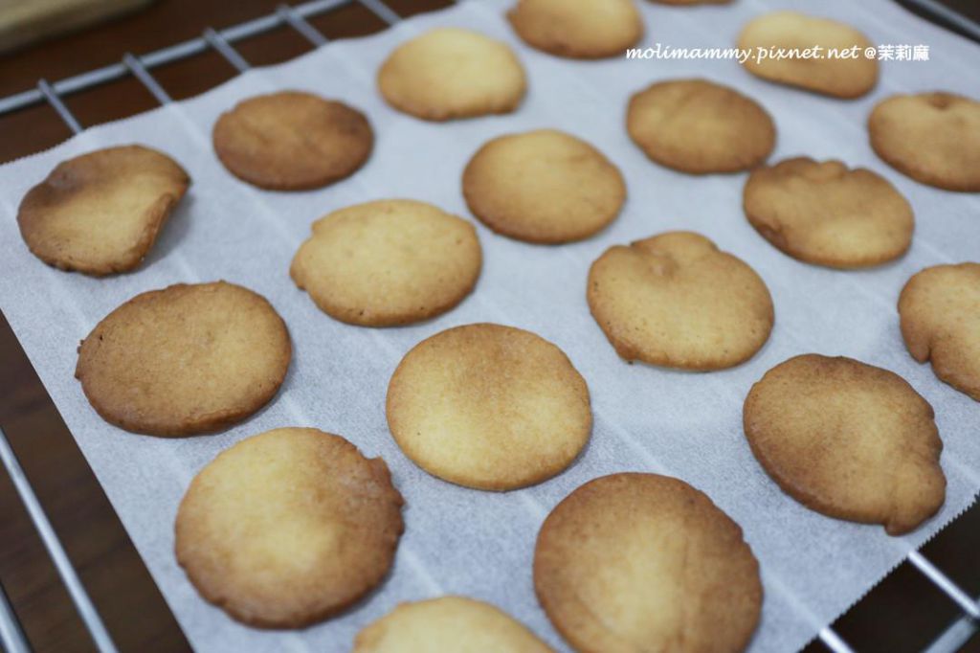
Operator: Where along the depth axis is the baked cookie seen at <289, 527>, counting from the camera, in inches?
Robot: 11.4 inches
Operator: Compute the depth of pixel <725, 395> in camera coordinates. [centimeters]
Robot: 33.1 centimeters
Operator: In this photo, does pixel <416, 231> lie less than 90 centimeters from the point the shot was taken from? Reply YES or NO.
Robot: YES
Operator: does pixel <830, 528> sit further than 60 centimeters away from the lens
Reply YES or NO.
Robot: NO
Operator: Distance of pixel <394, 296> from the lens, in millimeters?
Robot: 342 millimeters
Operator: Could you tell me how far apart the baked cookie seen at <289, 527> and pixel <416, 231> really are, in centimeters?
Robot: 10.0 centimeters
